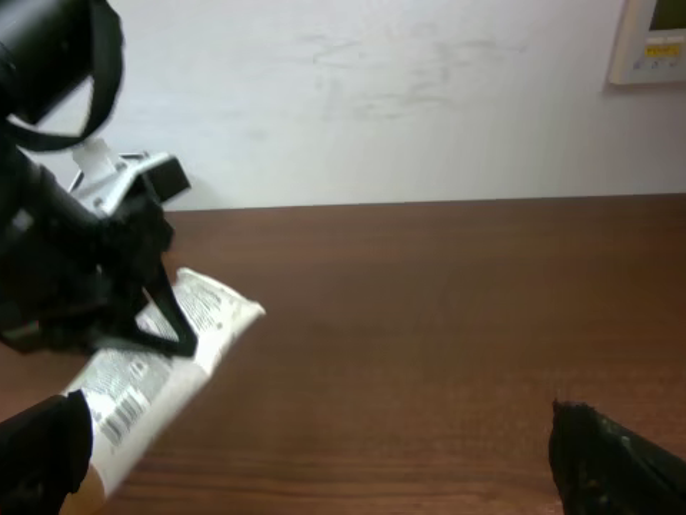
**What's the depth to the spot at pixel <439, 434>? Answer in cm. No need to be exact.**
About 30 cm from the camera.

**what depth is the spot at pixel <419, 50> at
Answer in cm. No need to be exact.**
About 55 cm.

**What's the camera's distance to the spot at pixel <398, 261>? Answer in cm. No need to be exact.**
The spot at pixel <398, 261> sits about 50 cm away.

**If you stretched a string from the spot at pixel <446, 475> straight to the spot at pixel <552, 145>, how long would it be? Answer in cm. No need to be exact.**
Best guess: 48 cm.

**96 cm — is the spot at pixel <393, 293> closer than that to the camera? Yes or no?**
Yes.

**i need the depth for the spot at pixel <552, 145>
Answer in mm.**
I'd estimate 609 mm.

